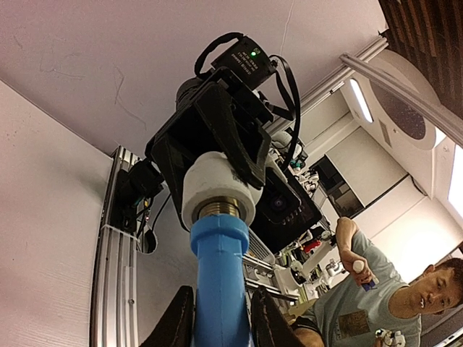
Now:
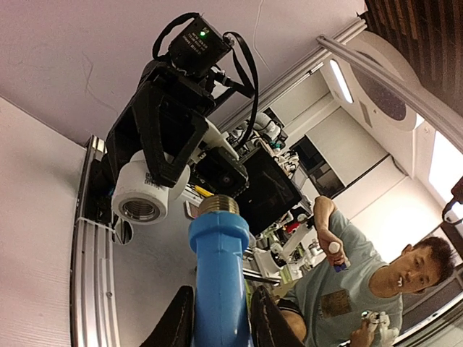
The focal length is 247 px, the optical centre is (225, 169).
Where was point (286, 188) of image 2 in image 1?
[306, 207]
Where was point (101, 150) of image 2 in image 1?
[128, 160]
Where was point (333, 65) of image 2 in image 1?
[353, 84]
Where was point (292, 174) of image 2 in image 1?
[312, 193]
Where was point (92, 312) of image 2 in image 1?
[113, 318]
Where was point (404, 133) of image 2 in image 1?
[424, 152]
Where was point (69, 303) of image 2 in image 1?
[89, 308]
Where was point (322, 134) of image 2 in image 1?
[341, 154]
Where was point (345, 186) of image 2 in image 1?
[364, 207]
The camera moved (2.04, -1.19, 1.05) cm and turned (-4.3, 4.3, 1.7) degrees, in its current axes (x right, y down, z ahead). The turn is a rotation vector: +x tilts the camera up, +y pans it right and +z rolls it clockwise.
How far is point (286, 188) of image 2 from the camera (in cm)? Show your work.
Match in image 1: (306, 207)
Lens distortion: small
With the camera's turn undone = (306, 207) rotated by (4.3, -4.3, -1.7) degrees = (286, 186)
Disparity in y = 186 − 188 = -2 px, too small to triangulate
Estimated depth ≈ 173.6 cm
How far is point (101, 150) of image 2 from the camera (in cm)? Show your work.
Match in image 1: (128, 160)
Lens distortion: too large to triangulate
Estimated depth ≈ 68.7 cm
